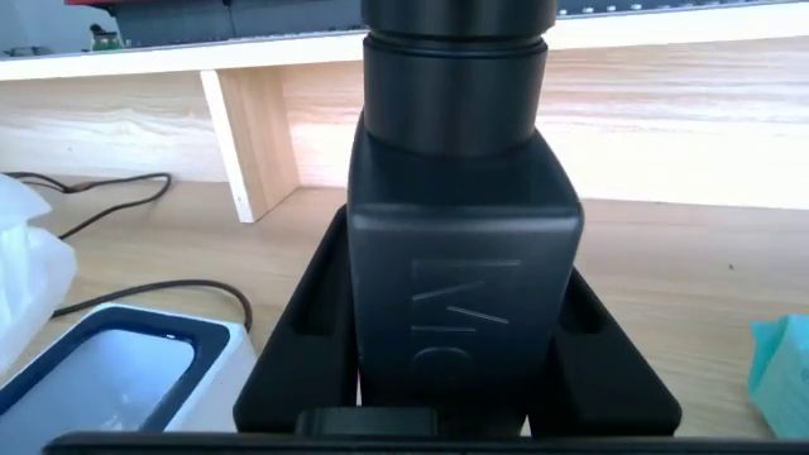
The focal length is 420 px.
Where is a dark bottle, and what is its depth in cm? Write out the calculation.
Position in the image: (468, 219)
Edge pixels: (349, 200), (578, 200)
Apparent span = 578 - 349 = 229 px
Physical span: about 3.4 cm
Distance from the camera = focal length * physical span / apparent span = 420 * 3.4 / 229 = 6.2 cm
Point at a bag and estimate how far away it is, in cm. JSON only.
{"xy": [38, 258], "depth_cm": 30.2}
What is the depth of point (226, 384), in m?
0.17
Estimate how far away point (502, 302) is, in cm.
6.8
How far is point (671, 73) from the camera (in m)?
0.33
